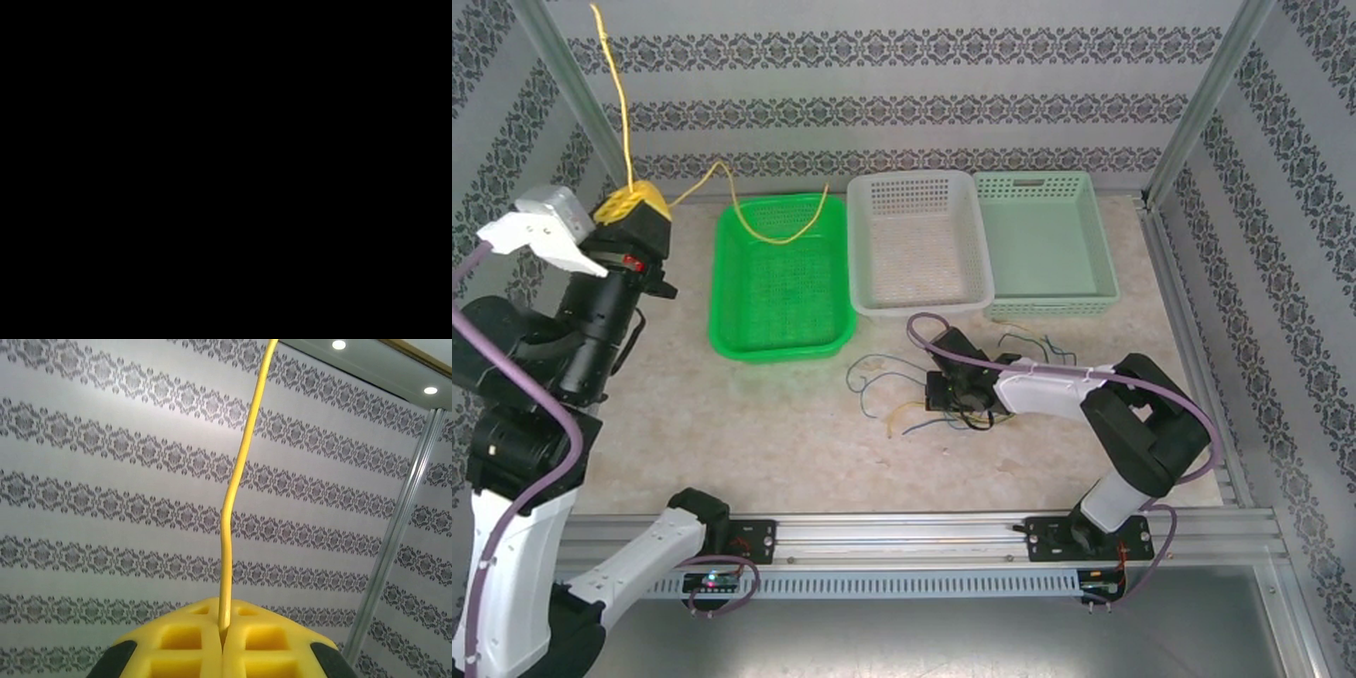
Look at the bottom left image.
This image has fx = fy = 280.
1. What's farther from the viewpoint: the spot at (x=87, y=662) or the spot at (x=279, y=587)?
spot at (x=279, y=587)
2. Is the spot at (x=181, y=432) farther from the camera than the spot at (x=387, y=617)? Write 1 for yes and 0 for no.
0
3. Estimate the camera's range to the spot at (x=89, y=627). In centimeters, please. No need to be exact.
68
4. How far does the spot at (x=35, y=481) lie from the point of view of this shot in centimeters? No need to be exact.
56
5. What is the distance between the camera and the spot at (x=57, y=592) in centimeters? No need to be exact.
63
